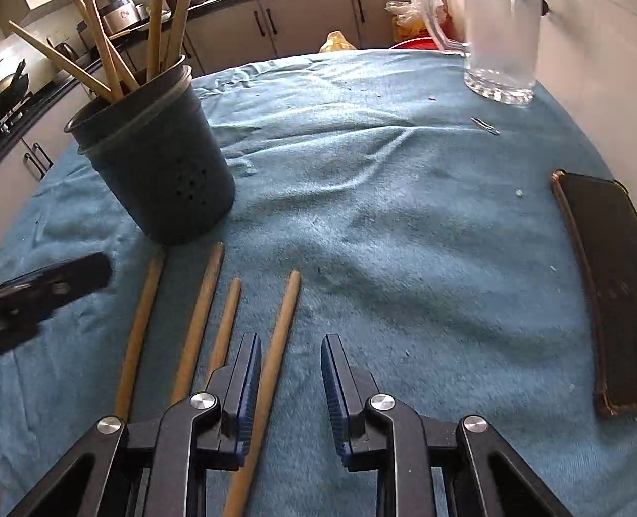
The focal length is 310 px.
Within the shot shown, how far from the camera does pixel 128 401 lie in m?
0.13

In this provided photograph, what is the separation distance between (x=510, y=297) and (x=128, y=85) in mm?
256

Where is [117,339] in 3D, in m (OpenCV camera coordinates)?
(-0.120, 0.049, 0.154)

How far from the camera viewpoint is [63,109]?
2.615 ft

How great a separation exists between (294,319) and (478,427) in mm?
99

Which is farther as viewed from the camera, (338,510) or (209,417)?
(338,510)

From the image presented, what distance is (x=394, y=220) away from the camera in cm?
17.3

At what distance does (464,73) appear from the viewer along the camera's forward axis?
26.6 centimetres

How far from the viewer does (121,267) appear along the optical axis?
187 millimetres

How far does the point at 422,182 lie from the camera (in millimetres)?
186

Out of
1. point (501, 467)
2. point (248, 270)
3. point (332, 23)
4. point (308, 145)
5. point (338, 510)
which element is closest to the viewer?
point (501, 467)

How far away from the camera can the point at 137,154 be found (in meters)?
0.13

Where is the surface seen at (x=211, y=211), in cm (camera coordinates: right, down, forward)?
(-6.7, -3.0, 18.5)

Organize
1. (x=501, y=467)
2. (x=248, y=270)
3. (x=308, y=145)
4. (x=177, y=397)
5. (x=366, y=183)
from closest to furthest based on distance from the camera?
(x=501, y=467), (x=177, y=397), (x=248, y=270), (x=366, y=183), (x=308, y=145)

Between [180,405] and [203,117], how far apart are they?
0.515 feet

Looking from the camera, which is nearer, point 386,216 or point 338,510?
point 338,510

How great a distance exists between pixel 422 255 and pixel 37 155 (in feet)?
4.07

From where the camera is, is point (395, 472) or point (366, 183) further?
point (366, 183)

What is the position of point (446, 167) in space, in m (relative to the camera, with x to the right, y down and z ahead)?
(0.087, -0.061, 0.191)

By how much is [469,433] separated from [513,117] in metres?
0.27

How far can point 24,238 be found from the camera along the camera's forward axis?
9.71 inches

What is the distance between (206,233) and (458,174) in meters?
0.17

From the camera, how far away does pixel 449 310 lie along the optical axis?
0.449ft
